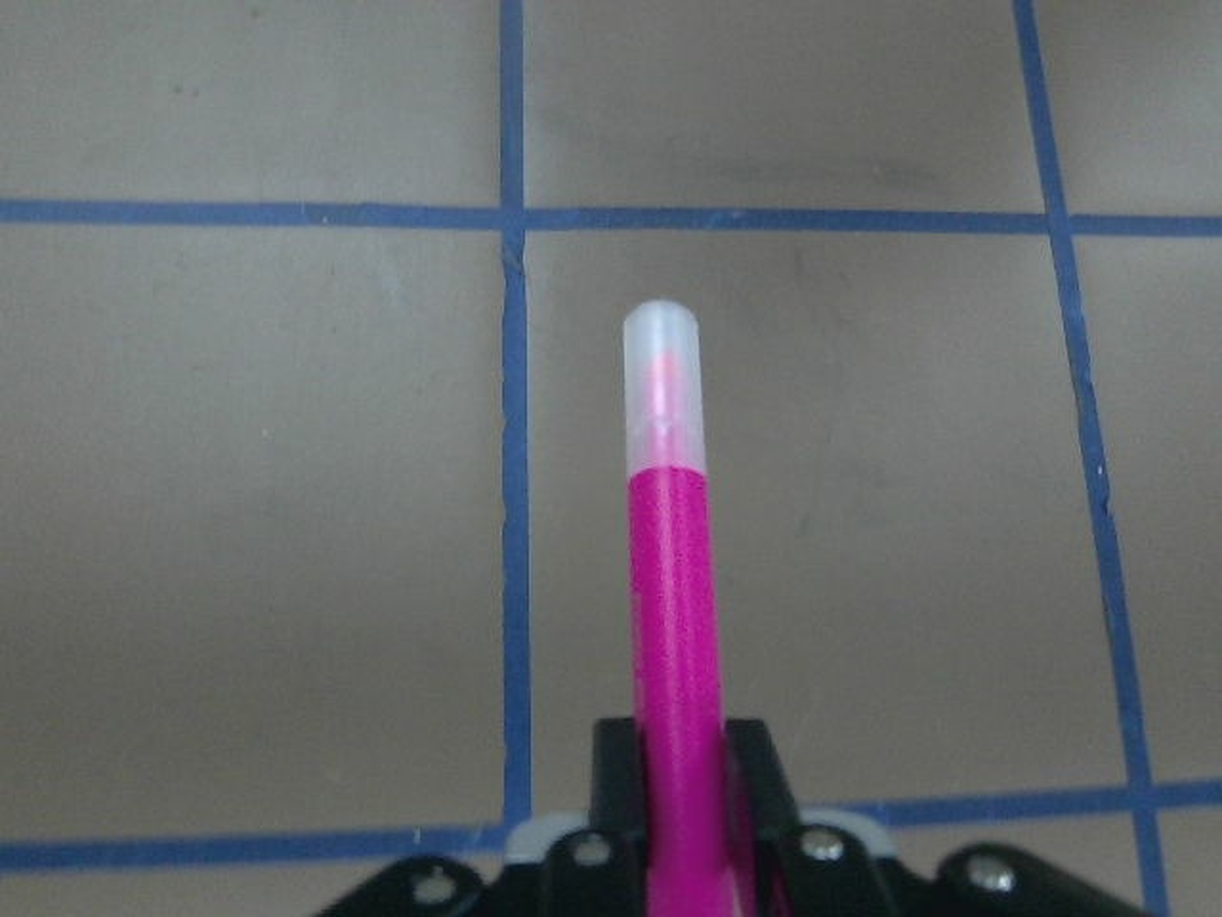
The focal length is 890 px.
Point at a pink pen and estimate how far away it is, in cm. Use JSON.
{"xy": [669, 486], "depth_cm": 16.4}
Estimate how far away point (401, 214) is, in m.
0.369
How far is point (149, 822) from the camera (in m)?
0.312
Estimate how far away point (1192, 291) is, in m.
0.392
